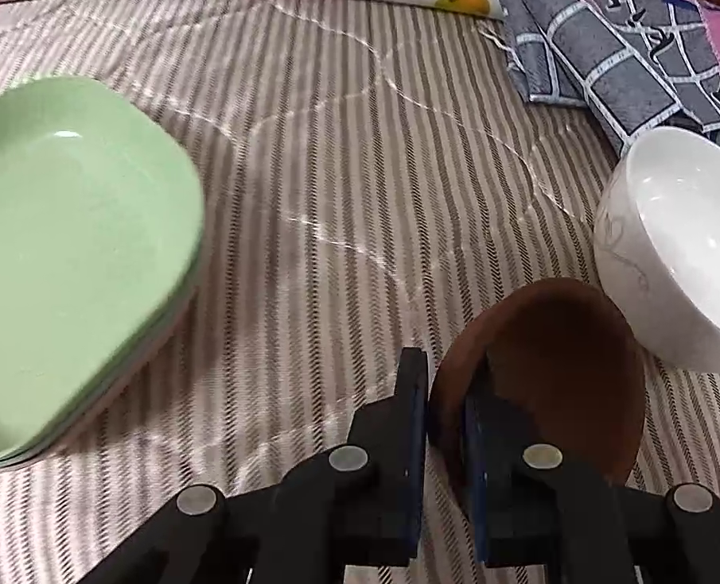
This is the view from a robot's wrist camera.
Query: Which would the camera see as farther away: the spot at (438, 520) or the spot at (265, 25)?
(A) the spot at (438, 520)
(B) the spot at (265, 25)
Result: (B) the spot at (265, 25)
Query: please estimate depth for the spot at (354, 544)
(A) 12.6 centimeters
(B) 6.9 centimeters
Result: (B) 6.9 centimeters
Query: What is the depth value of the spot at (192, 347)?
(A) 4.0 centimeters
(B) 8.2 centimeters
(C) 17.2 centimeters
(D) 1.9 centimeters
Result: (C) 17.2 centimeters
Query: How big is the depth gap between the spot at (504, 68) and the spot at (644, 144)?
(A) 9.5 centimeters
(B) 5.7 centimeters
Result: (A) 9.5 centimeters
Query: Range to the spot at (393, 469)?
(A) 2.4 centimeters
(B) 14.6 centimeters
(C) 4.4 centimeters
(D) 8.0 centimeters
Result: (D) 8.0 centimeters
